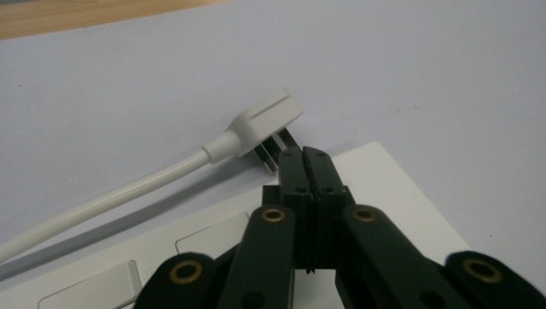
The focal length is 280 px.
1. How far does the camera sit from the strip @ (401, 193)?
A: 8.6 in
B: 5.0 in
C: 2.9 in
B
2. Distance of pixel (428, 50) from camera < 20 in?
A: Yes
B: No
A
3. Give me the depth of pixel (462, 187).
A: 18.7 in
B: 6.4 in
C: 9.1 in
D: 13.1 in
B
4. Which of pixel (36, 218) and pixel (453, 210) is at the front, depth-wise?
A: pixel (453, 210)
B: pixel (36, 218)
B
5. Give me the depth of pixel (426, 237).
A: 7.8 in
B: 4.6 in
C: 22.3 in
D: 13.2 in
B
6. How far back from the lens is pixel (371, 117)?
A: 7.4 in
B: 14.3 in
A
